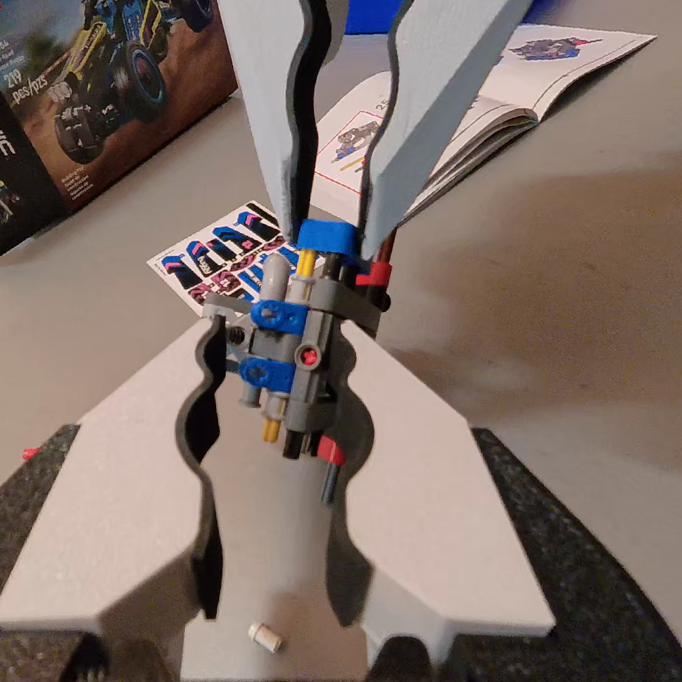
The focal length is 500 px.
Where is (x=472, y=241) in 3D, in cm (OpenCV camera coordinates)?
(6.2, -4.9, 27.4)

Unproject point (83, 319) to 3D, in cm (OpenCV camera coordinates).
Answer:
(-14.6, -1.1, 26.6)

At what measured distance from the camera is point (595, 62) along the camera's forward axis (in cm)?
36.5

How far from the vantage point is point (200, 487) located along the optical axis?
0.077 m

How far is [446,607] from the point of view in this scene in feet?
0.212

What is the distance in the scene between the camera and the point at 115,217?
13.20 inches

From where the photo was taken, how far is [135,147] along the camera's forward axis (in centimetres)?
37.1

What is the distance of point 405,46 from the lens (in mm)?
113

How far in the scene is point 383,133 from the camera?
12.0cm

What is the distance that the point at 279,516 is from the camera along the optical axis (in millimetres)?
180

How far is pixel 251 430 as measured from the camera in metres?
0.207

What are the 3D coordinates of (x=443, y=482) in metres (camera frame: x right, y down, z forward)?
(0.016, 0.024, 0.085)
